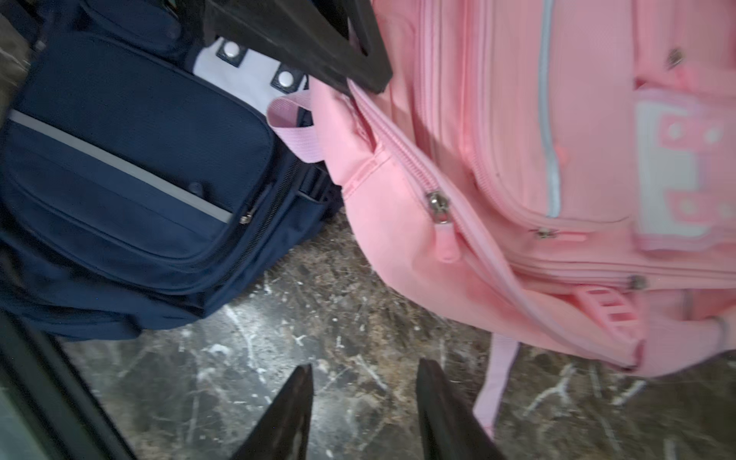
the metal zipper slider at column 438, row 201 lateral displacement relative to the gripper: Right: 0.035 meters
the trailing pink strap at column 492, row 382 distance from fingertips: 0.232 meters
up-down alignment to the metal zipper slider at column 438, row 201, tool frame: Up: 0.043 meters
the metal zipper slider at column 438, row 201 along-axis offset from fingertips: 0.057 meters
